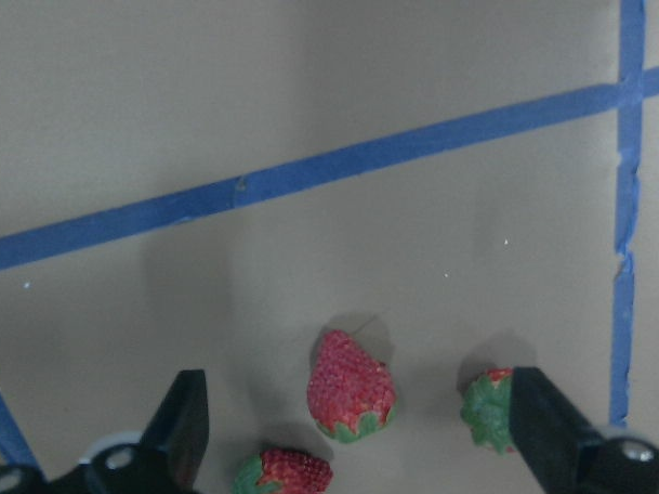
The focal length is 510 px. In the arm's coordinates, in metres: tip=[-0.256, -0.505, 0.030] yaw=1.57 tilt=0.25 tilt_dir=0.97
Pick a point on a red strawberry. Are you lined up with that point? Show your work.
Red strawberry: pixel (352, 395)
Where the gripper would land: (348, 361)
Offset right in the picture ≈ -0.001 m
Offset up in the picture ≈ -0.009 m
Picture right, in the arm's axes = (cos(yaw), sin(yaw)) = (cos(1.57), sin(1.57)) = (0.001, 1.000)
Picture up, in the arm's axes = (-sin(yaw), cos(yaw)) = (-1.000, 0.001)
Move = offset right * picture right + offset up * picture up = -0.001 * (0.001, 1.000) + (-0.009) * (-1.000, 0.001) = (0.009, -0.001) m
Target = tip + move = (-0.256, -0.505) + (0.009, -0.001) = (-0.247, -0.506) m
Length of the move = sqrt(0.009^2 + (-0.001)^2) = 0.009 m
Lined up (within 0.02 m)? 0.009 < 0.02, so yes
